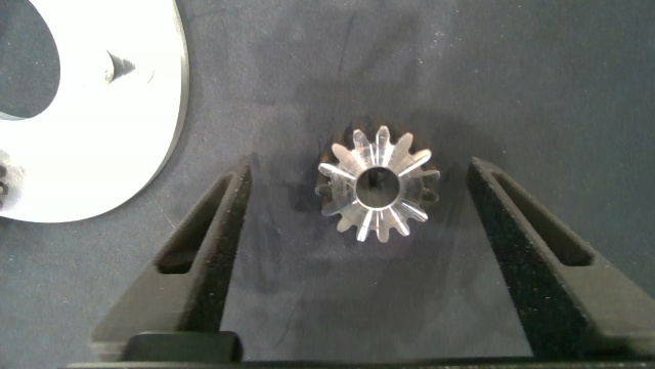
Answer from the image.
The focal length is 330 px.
farther item, pixel (146, 299) vs pixel (328, 354)	pixel (328, 354)
farther item, pixel (302, 306) vs pixel (222, 291)	pixel (302, 306)
distance from camera to pixel (254, 42)	4.8 inches
sensor-to-pixel (256, 83) distance	5.0 inches
pixel (590, 148) z distance from camera	5.1 inches
Distance (pixel (590, 148), pixel (256, 83))	5.2 inches
pixel (254, 42) / pixel (328, 354) distance	6.0 inches
